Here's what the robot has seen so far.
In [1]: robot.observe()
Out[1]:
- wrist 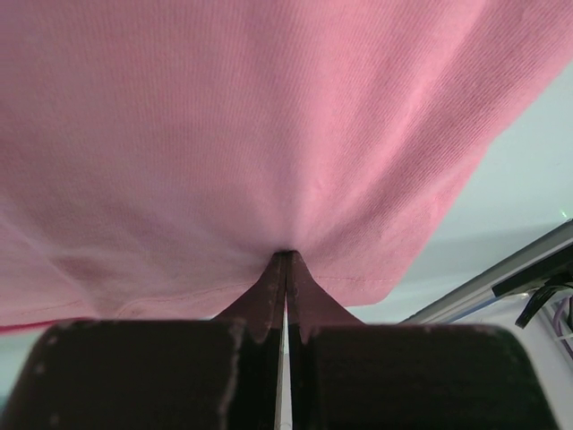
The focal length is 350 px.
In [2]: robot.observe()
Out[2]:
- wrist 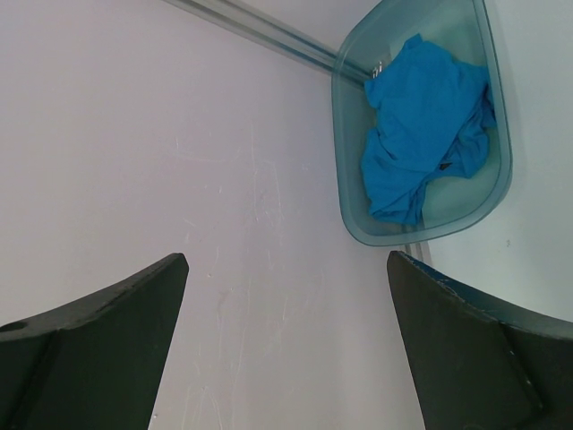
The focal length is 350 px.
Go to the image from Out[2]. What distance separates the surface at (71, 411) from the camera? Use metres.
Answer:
0.073
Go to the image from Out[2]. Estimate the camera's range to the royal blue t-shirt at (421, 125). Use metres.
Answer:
0.469
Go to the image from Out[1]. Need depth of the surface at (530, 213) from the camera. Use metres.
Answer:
0.180
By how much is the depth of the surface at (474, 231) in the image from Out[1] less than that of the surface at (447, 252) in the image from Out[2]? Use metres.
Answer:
0.288
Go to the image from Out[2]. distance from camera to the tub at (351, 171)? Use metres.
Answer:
0.558
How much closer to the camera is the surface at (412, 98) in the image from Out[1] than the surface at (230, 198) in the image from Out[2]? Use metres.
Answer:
0.347
